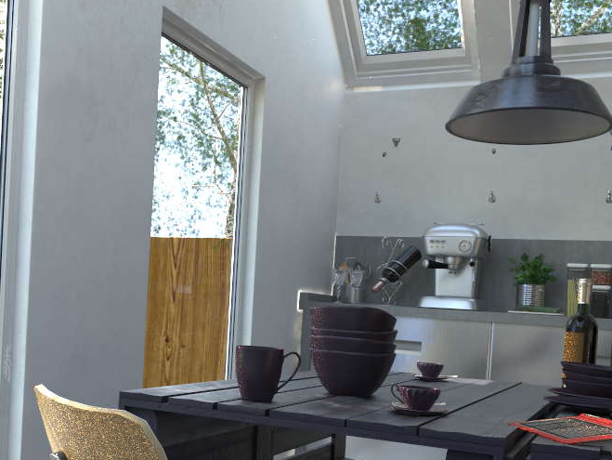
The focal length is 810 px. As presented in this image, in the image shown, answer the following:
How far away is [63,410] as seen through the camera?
1276 mm

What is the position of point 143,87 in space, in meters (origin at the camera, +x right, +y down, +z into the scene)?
(-0.60, -0.53, 3.09)

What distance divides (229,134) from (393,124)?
1.48m

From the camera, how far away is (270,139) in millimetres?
4191

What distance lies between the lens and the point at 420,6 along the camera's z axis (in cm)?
493

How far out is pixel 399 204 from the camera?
5.03 meters

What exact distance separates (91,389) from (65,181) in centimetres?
73

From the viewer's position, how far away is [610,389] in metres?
2.11

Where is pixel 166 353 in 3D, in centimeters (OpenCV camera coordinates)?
(-59, 52, 338)

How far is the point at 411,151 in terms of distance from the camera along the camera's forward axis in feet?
16.5

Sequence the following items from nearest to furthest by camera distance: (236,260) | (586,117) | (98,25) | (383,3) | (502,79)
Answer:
(502,79)
(586,117)
(98,25)
(236,260)
(383,3)

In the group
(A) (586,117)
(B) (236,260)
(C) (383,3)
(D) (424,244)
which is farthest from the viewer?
(C) (383,3)

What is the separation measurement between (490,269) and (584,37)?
1.34 metres

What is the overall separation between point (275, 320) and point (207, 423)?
2.46m

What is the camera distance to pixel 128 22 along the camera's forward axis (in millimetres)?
2995

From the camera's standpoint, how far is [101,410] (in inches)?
46.4

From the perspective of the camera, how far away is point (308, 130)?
4683mm

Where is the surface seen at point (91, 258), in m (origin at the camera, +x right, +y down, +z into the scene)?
(-0.74, 0.10, 2.77)

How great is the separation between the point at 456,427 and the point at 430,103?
12.3 ft

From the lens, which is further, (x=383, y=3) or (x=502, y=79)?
(x=383, y=3)

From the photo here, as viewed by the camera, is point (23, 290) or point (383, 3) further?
point (383, 3)

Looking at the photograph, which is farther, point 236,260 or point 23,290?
point 236,260

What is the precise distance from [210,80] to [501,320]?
1.84 metres
